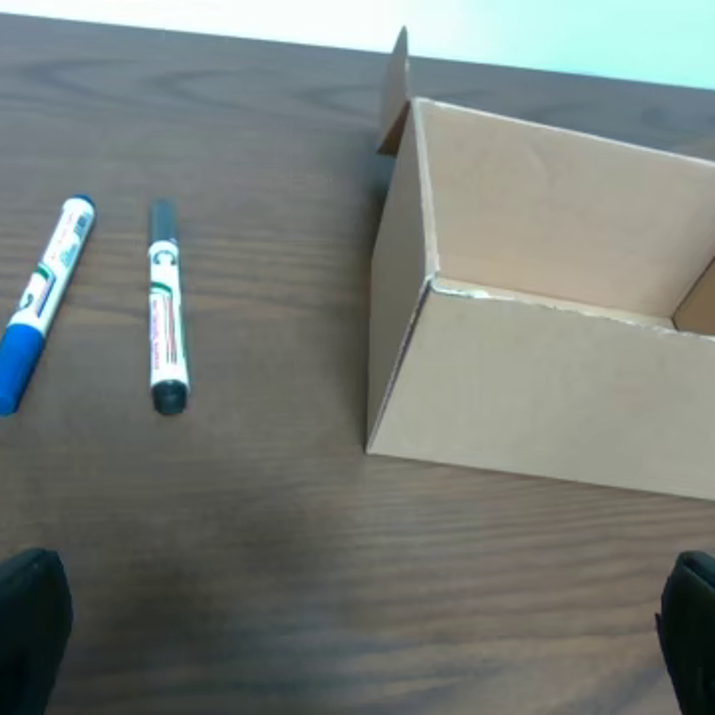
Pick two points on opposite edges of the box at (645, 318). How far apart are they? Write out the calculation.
Physical size ≈ 16.7 cm
Endpoints: (622, 487), (668, 151)
Size in the image = sqrt((668 - 622)^2 + (487 - 151)^2) = 339 px
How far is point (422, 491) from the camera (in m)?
0.271
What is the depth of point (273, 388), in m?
0.293
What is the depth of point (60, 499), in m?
0.237
